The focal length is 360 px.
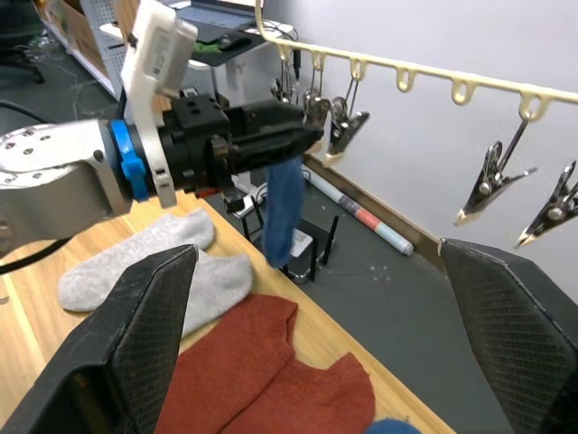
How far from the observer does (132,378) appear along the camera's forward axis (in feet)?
0.21

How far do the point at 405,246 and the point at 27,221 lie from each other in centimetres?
119.8

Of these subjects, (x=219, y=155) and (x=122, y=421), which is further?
(x=219, y=155)

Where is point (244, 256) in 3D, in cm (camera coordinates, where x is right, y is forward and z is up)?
(-5.4, 42.4, -4.9)

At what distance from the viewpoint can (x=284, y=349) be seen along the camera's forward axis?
0.35m

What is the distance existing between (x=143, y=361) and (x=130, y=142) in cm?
16.5

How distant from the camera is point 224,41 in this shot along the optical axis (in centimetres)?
102.7

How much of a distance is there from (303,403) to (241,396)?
0.06 m

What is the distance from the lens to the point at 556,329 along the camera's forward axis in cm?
6.1

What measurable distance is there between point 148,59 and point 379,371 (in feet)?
1.05

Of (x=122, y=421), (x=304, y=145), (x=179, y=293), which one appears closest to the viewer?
(x=122, y=421)

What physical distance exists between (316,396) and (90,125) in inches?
11.29

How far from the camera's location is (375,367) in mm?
340

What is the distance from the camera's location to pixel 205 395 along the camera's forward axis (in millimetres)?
320

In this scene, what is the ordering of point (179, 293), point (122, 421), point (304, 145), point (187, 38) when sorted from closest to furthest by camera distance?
point (122, 421) → point (179, 293) → point (187, 38) → point (304, 145)

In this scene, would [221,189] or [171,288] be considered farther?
[221,189]

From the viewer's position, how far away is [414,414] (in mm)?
309

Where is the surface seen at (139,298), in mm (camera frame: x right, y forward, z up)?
(-30, 69, -16)

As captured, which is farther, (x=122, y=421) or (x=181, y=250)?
(x=181, y=250)

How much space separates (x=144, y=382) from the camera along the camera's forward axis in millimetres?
68

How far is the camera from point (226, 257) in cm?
42.2

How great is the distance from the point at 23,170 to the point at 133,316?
0.16m

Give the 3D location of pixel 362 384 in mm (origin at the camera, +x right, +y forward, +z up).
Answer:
(68, 327, -158)
